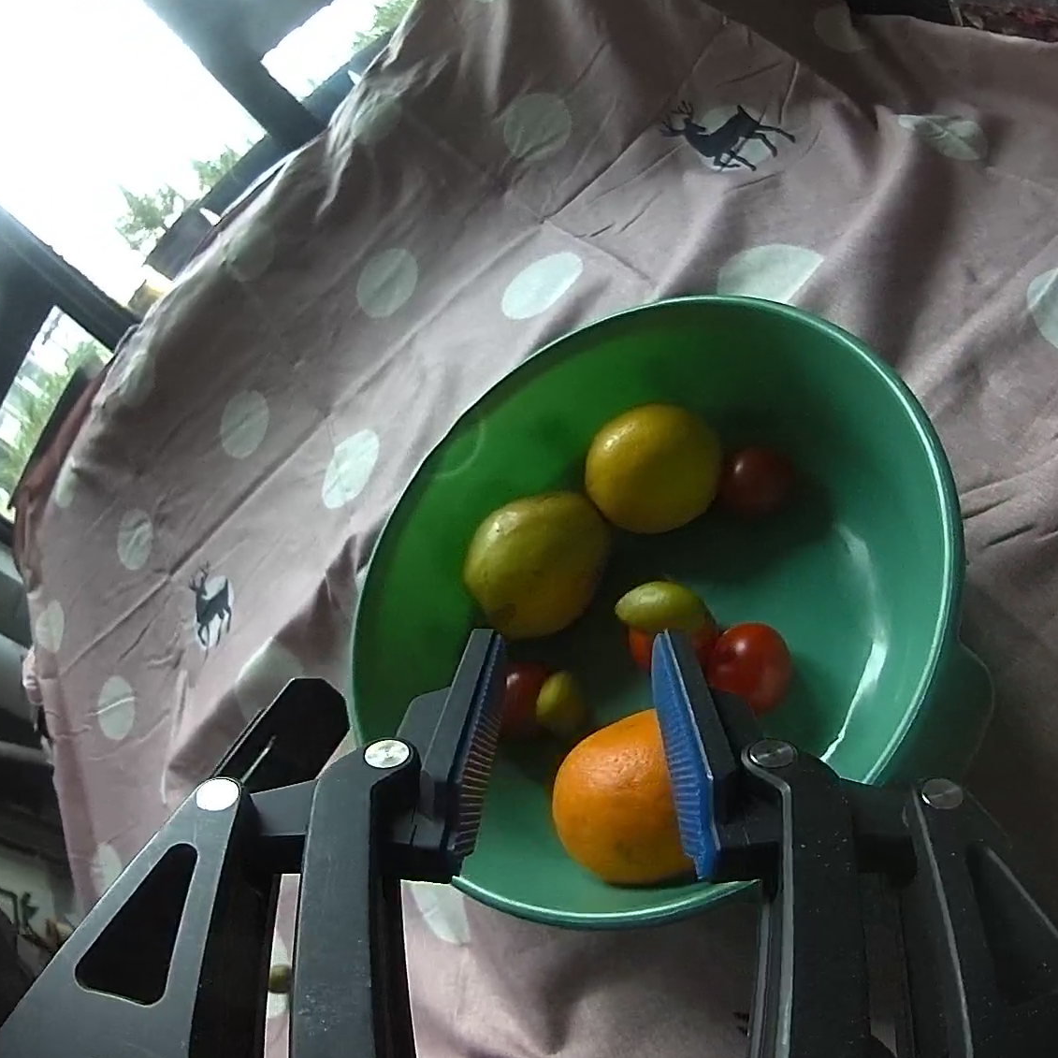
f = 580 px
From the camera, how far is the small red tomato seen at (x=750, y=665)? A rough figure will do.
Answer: 17 centimeters.
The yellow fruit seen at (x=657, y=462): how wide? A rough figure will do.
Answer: 5 centimeters.
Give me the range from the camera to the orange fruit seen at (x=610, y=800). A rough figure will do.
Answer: 14 centimeters.
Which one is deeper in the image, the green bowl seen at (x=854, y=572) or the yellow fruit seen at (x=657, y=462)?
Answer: The yellow fruit.
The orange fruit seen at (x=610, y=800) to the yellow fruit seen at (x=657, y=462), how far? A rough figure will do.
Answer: 12 centimeters.
